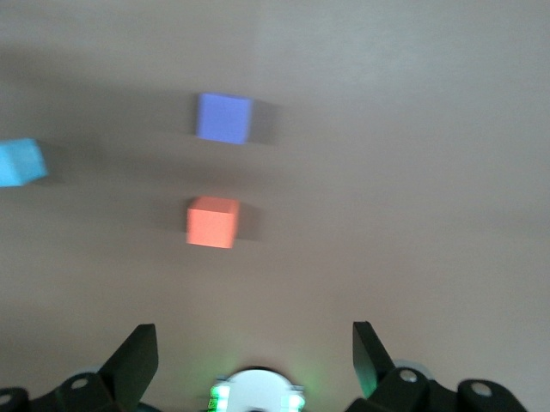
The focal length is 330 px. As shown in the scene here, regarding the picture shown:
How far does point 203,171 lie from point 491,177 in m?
0.457

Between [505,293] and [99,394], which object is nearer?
[99,394]

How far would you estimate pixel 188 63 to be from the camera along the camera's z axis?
18.67 inches

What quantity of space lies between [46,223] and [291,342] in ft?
1.663

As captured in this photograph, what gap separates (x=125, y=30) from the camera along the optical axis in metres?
0.461

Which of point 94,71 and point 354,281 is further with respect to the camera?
point 354,281

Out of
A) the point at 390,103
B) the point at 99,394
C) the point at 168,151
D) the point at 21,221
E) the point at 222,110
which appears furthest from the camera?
the point at 21,221

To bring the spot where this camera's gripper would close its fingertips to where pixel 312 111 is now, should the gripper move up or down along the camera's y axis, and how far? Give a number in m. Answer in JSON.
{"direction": "up", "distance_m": 0.202}

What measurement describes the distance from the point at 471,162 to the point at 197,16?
456mm

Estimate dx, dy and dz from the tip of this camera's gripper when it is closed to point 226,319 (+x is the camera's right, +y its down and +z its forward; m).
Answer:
(-0.089, 0.161, 0.487)

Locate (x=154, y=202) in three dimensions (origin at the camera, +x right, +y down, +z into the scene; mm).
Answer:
(-208, -7, 561)

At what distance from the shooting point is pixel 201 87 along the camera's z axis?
1.596 ft

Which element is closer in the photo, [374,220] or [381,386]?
[381,386]

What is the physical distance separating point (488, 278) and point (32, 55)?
820 millimetres

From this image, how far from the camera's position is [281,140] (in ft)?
1.676

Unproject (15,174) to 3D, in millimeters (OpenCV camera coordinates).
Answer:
(-385, -48, 486)

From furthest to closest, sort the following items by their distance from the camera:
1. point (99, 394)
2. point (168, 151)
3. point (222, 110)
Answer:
point (168, 151) > point (222, 110) > point (99, 394)

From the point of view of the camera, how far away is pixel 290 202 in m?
0.550

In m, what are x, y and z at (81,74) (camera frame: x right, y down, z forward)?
(-0.290, -0.197, 0.487)

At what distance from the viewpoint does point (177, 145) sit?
1.711ft

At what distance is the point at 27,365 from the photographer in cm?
72.5

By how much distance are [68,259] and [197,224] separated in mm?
297

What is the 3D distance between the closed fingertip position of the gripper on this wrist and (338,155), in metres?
0.393

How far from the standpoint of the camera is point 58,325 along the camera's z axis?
0.678 meters

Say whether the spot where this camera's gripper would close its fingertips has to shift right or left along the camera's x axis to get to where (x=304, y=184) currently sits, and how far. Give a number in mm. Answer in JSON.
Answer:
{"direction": "right", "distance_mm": 55}

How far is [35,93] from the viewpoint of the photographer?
50.0cm

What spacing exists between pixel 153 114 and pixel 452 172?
47.2 cm
